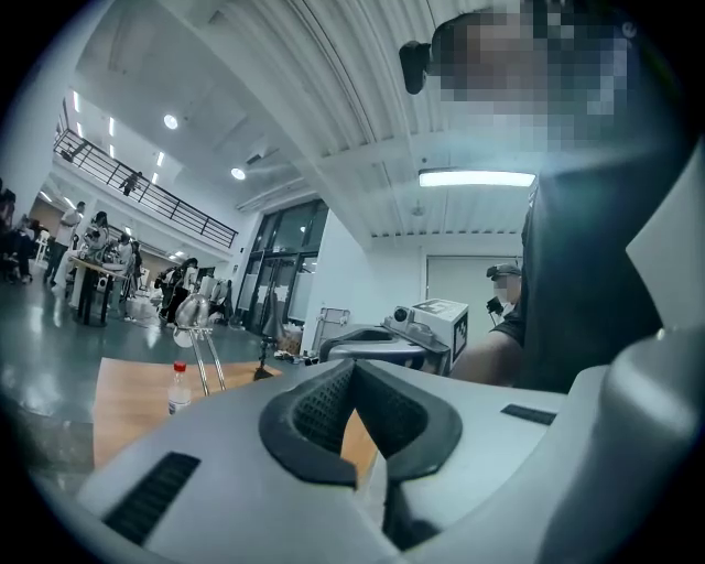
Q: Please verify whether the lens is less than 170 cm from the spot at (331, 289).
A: no
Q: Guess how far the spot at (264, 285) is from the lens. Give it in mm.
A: ~4842 mm
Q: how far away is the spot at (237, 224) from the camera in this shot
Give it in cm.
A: ~561.3 cm
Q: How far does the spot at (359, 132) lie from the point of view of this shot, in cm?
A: ~133.8 cm
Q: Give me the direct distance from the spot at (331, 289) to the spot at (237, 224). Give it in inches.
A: ~204.3 in
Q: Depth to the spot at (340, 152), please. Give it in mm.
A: ~1577 mm
